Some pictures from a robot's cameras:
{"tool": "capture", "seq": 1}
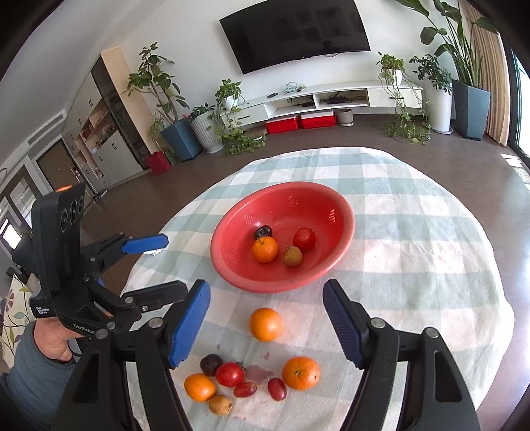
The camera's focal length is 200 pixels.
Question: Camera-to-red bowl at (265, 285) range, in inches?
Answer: ~8.1 inches

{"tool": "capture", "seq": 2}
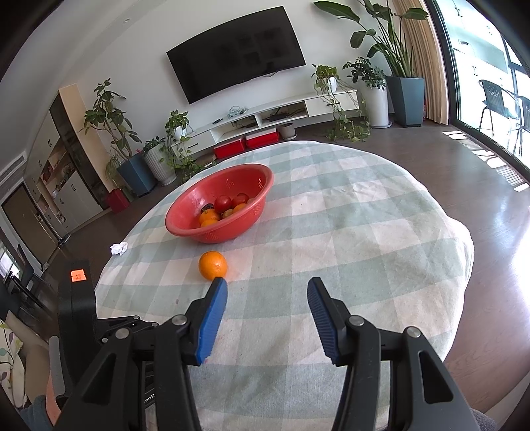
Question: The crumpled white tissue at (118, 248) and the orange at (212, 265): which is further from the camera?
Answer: The crumpled white tissue

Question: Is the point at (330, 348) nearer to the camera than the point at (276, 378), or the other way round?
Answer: The point at (330, 348)

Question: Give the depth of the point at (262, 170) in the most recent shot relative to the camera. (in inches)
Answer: ~13.5 inches

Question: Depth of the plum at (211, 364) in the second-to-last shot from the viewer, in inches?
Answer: ~7.6 inches

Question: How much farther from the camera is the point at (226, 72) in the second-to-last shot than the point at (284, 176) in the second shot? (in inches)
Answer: 52.6 inches

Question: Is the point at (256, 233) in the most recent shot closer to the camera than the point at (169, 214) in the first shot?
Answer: Yes

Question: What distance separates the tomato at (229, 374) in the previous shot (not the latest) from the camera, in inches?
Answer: ~6.9 inches

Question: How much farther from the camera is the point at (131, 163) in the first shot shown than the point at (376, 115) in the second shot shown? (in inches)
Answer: 55.0 inches

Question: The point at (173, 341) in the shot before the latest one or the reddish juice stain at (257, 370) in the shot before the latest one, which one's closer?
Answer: The point at (173, 341) in the shot before the latest one

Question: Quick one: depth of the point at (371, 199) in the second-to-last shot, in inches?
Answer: ~12.6 inches

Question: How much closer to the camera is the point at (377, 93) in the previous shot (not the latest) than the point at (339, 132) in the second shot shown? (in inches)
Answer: 18.1 inches

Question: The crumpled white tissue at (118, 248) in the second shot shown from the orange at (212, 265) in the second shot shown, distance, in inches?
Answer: ~12.8 inches

